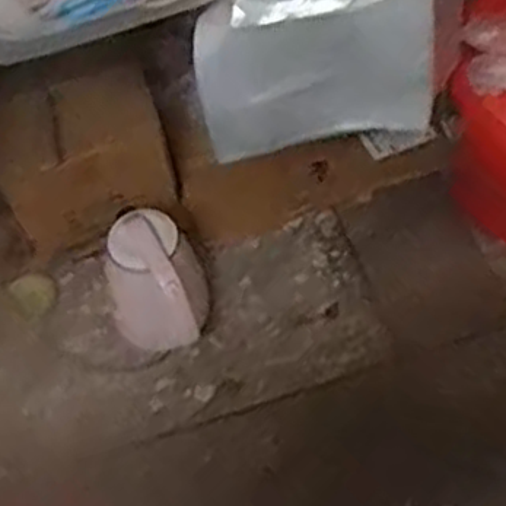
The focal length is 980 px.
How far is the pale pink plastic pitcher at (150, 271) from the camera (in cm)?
154.8
